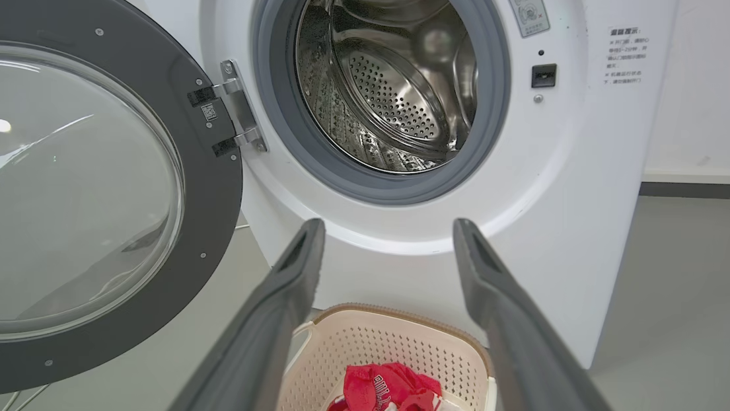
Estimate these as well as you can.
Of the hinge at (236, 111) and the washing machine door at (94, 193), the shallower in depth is the washing machine door.
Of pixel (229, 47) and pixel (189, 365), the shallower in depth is pixel (229, 47).
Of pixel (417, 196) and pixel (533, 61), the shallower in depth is pixel (533, 61).
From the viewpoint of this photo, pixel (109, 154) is 405 mm away.
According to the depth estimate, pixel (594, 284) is 399 mm from the camera.
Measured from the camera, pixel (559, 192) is 353 mm away.
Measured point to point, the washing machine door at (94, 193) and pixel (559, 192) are 552 mm apart.
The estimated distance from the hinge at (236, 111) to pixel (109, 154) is 167 mm.
